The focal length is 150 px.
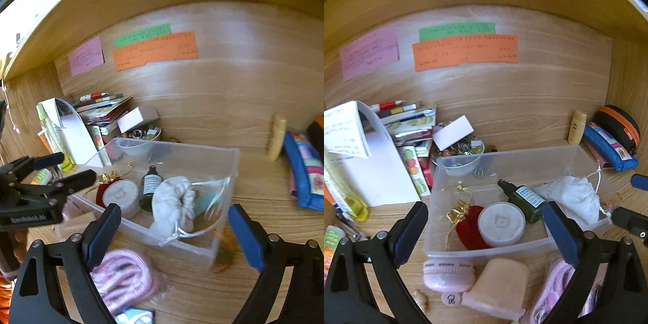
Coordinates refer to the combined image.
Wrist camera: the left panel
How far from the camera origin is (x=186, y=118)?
351 mm

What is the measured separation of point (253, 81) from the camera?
239 mm

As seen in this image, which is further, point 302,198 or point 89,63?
point 89,63

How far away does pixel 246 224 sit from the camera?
77 millimetres

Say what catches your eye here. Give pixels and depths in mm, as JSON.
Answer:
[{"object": "white bag", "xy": [174, 204], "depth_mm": 153}]

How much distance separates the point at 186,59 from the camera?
0.27 meters

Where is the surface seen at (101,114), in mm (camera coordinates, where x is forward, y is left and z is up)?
(300, 129, 101)

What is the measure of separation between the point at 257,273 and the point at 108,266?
19.3cm

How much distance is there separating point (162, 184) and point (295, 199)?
23.7 centimetres

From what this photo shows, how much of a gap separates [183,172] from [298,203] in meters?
0.22

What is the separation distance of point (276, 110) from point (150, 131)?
11.36 inches

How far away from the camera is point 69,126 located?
0.34 meters

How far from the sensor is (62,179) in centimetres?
12.6

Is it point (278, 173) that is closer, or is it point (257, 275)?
point (257, 275)

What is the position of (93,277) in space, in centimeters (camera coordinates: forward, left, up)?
(14.5, 9.4, -15.0)

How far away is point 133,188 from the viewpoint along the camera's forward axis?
0.25 metres

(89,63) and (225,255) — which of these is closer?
(225,255)

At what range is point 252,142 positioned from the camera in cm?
31.9
